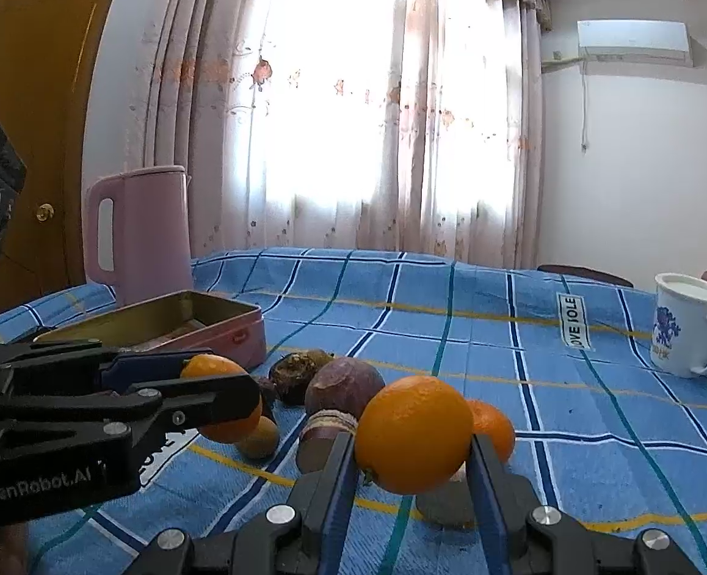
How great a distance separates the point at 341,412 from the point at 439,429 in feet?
0.333

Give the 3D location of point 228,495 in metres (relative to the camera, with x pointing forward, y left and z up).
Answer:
(0.163, 0.068, -0.102)

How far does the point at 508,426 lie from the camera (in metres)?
0.175

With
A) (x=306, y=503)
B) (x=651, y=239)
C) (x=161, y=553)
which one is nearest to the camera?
(x=161, y=553)

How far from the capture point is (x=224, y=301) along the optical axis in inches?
14.43

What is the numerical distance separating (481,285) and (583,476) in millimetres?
317

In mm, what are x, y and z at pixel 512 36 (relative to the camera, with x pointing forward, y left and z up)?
(1887, -928, 1697)

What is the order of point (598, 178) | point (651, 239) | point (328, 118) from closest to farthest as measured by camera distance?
point (328, 118), point (651, 239), point (598, 178)

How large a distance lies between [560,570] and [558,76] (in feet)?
9.848

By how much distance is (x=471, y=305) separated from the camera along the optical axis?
1.464ft

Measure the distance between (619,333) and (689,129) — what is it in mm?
2332

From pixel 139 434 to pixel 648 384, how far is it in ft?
1.256

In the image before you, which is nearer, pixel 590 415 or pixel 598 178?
pixel 590 415

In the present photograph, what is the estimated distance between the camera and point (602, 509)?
0.429 feet

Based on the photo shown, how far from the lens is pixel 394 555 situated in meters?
0.127

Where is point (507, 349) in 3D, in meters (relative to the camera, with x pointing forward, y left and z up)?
(0.347, -0.153, -0.060)

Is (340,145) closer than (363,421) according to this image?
No

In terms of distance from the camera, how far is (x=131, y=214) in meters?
0.494

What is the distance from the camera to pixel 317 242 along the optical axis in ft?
4.754

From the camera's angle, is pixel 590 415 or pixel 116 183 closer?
pixel 590 415

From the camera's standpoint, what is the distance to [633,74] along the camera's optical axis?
169.4cm

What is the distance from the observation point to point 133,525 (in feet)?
0.441

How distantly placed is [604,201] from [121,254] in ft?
8.464
